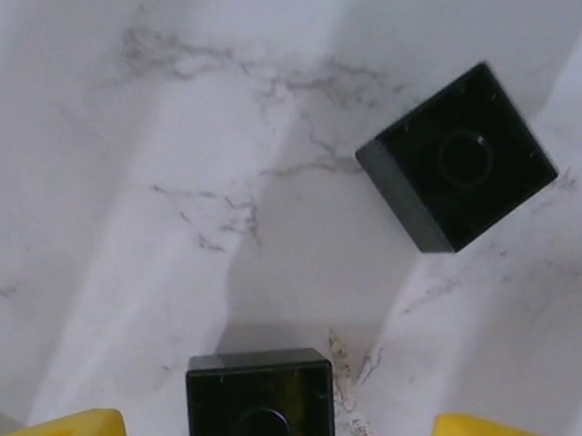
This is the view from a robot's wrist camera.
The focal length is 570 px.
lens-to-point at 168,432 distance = 5.4 in
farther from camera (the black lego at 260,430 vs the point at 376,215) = the point at 376,215
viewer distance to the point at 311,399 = 4.8 in
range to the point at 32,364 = 5.3 in
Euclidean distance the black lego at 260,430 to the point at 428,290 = 2.3 in
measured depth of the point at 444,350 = 5.9 in
